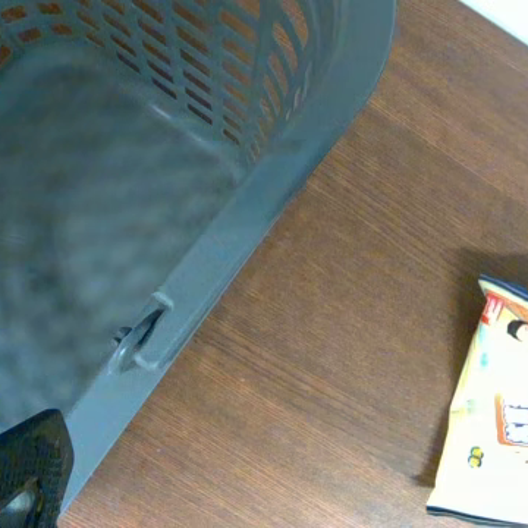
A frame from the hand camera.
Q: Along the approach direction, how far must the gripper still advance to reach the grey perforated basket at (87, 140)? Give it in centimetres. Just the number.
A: 32.6
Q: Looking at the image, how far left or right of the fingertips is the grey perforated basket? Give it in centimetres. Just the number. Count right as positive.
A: -18.4
